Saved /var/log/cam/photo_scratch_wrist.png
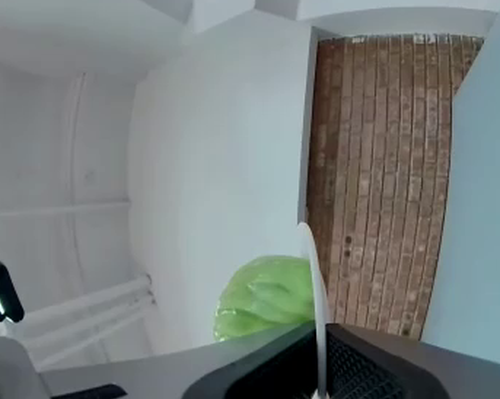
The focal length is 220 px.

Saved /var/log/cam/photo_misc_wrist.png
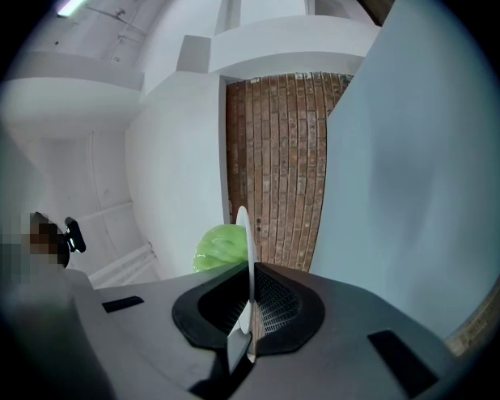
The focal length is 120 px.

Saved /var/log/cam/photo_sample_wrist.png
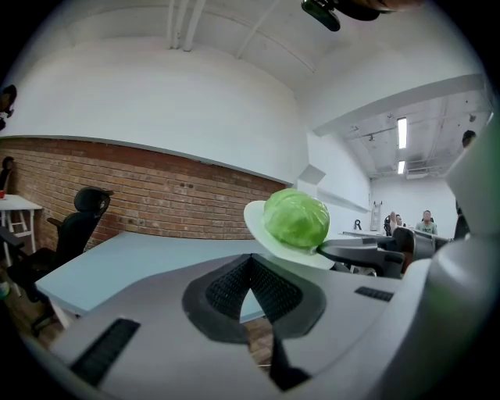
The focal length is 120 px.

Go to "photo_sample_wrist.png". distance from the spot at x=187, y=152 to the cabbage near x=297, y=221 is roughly 90.0 cm
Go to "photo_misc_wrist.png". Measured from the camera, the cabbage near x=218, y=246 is 11.4 cm away.
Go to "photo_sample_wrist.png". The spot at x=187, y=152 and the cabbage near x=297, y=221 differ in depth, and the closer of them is the cabbage near x=297, y=221.
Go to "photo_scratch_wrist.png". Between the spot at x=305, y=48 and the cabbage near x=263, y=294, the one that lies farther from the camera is the spot at x=305, y=48.
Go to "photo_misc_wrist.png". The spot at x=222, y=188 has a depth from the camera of 80.1 cm.
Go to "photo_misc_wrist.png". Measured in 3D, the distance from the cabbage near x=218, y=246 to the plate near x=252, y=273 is 4.2 cm.
